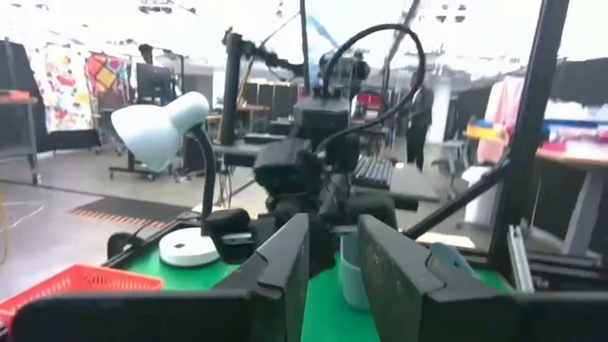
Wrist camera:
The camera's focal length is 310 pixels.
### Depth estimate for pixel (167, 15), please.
4.64 metres

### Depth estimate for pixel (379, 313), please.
0.08 metres

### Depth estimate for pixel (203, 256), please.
0.58 metres

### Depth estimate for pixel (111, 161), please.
4.72 metres

